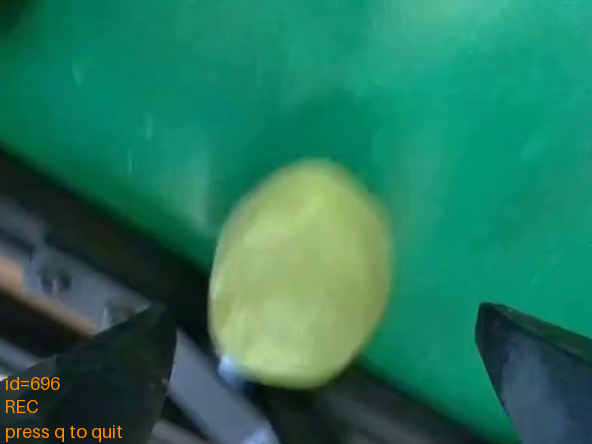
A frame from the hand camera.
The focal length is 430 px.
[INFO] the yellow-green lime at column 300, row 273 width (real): 4.5 centimetres.
